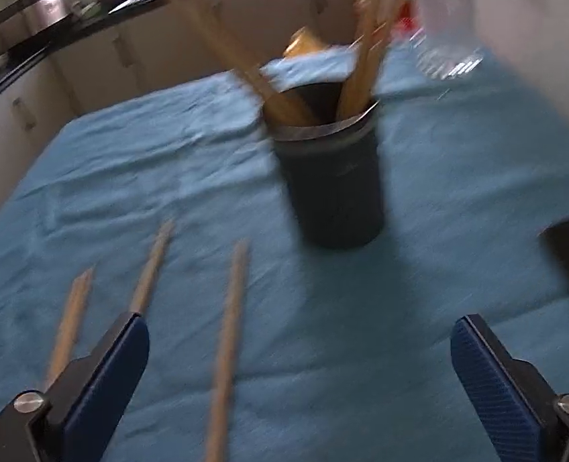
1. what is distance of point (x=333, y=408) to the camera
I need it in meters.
0.208 meters.
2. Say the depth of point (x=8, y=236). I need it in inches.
16.7 inches.
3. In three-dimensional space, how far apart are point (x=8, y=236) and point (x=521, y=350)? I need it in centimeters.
52.5 centimeters.
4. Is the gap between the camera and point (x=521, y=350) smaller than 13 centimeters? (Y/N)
N.
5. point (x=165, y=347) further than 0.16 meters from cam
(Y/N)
Y.
